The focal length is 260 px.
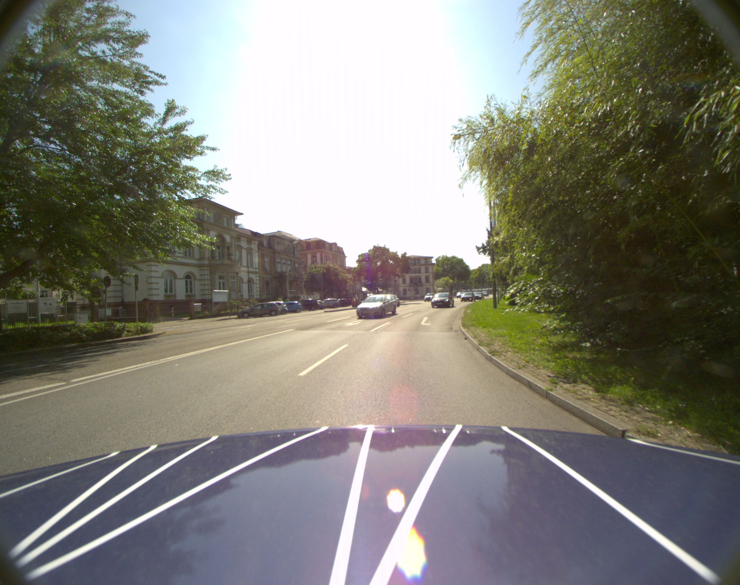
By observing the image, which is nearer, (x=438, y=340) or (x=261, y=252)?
(x=438, y=340)

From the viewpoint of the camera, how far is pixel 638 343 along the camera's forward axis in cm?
459

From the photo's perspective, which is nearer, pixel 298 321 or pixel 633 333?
pixel 633 333

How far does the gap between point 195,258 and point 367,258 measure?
23549mm

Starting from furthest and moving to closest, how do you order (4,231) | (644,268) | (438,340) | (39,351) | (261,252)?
(261,252), (4,231), (39,351), (438,340), (644,268)

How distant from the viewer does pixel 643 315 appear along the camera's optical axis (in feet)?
15.7

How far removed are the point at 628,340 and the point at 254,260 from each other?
45.3 meters

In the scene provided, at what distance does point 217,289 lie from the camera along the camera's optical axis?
33.4 m

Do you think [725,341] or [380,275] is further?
[380,275]

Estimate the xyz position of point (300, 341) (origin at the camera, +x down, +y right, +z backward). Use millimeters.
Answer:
(1695, -2616, -9601)

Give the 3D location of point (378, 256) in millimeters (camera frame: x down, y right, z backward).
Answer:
(-6571, 1129, -44317)

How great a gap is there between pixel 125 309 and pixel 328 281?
35.9m

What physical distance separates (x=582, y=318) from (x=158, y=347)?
13.8 meters

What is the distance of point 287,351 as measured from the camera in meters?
7.86

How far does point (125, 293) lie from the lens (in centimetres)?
2818

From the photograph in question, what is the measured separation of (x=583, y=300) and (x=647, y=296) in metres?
1.09

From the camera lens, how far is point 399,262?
44.9m

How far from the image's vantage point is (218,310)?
92.8 ft

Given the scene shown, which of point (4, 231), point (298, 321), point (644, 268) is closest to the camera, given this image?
point (644, 268)

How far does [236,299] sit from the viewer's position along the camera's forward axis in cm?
3447

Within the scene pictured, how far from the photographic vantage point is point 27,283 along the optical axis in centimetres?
1179

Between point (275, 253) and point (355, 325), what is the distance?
3939 centimetres

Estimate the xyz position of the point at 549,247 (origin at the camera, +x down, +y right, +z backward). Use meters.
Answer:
(-1.09, 4.07, -5.96)
